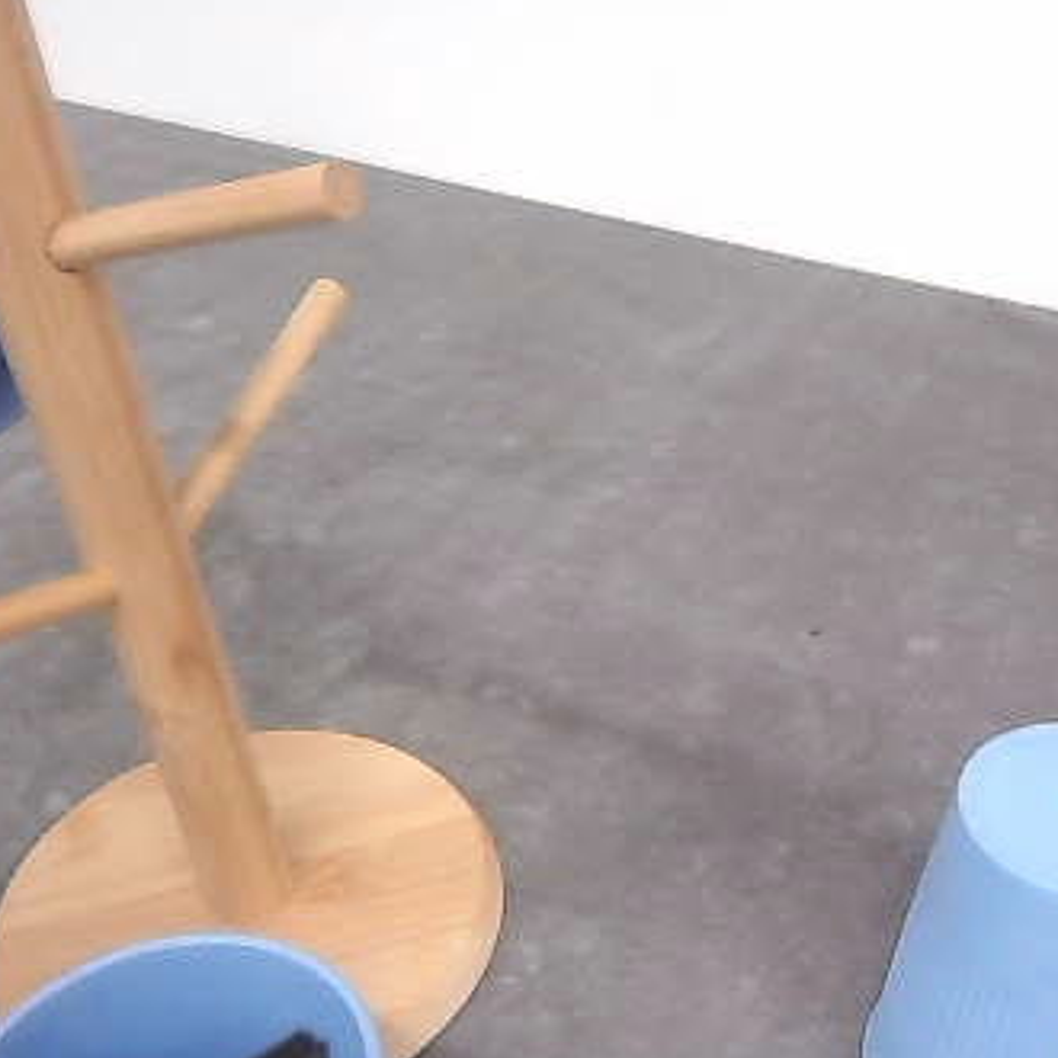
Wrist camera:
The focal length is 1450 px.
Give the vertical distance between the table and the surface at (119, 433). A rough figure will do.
185 millimeters

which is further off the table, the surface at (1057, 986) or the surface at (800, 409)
the surface at (1057, 986)

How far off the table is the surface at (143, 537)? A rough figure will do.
159 millimeters

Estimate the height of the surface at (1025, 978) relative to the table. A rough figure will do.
80 millimeters

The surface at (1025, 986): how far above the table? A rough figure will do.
78 millimeters

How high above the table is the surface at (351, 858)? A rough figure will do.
15 millimeters

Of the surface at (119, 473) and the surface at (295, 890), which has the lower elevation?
the surface at (295, 890)

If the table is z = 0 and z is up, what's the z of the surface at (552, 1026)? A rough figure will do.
0 millimeters

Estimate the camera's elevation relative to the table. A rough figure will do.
353 millimeters

